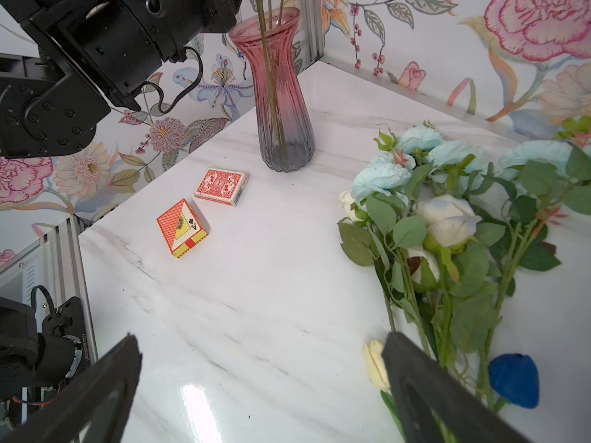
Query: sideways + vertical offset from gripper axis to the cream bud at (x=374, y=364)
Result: Right 121 millimeters, down 168 millimeters.
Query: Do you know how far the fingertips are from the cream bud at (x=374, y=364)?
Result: 234 millimeters.
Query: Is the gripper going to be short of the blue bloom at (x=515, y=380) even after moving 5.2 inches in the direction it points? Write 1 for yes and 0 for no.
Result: 0
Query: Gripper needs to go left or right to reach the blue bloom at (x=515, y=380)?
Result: Right.
